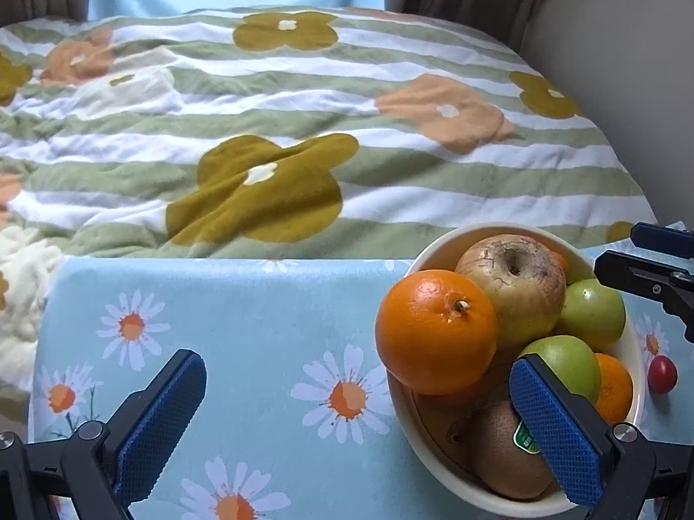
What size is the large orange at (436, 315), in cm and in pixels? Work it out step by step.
Actual span ≈ 5.7 cm
Endpoints: (436, 270), (436, 395)
Apparent span = 395 - 270 = 125 px
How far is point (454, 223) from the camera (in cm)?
53.8
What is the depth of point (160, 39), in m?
0.677
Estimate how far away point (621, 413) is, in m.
0.163
